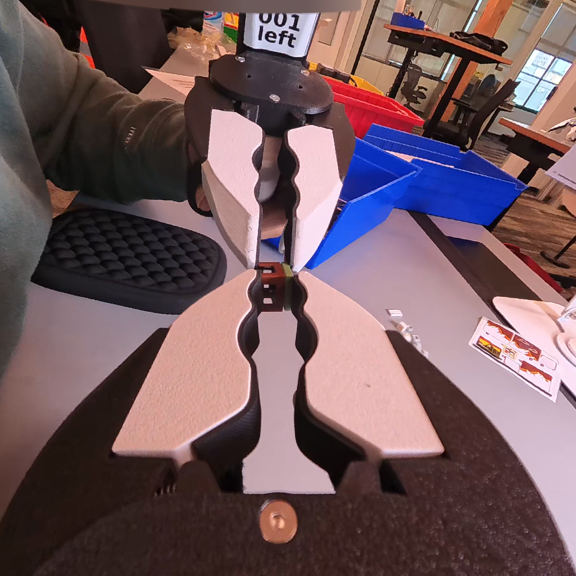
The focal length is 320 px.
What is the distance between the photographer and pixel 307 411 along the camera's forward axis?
0.07 metres

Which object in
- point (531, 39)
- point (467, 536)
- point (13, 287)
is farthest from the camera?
point (531, 39)

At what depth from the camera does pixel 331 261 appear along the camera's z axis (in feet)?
1.46

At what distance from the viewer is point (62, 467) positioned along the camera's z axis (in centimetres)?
5.8

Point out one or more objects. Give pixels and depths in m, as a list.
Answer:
- sticker sheet (514, 360): 0.386 m

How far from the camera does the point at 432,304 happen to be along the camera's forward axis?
1.418ft

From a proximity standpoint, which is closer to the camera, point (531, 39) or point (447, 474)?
point (447, 474)

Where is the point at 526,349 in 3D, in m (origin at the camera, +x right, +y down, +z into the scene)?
(0.293, 0.076, 0.405)

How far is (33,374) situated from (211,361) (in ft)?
0.70

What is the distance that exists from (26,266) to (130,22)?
1.13 meters

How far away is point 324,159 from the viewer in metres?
0.17

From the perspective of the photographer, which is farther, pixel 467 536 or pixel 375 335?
pixel 375 335

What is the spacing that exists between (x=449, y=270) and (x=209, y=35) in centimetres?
127.9

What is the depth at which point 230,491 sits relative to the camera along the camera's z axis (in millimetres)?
200

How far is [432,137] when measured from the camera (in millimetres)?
3267

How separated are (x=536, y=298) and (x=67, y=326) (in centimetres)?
64.0

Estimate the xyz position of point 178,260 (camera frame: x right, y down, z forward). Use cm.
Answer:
(-11.2, -2.8, 32.6)

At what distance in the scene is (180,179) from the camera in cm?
30.4
